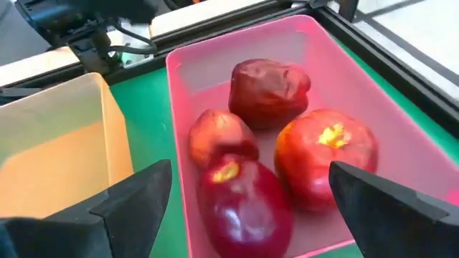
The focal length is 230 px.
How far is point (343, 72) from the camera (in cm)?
24.2
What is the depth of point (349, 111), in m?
0.246
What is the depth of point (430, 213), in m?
0.063
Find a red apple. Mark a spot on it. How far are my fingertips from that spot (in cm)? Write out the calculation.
Where the fingertips would meet: pixel (253, 170), depth ≈ 10.9 cm
Red apple: pixel (242, 197), depth ≈ 14.8 cm
Ahead = object depth − fingertip depth = 14.8 − 10.9 = 3.9 cm
Right of the fingertips ≈ -0.3 cm
Down from the fingertips ≈ 2.4 cm
Distance = √(ahead² + right² + down²) = √(3.9² + (-0.3)² + 2.4²) = 4.6 cm
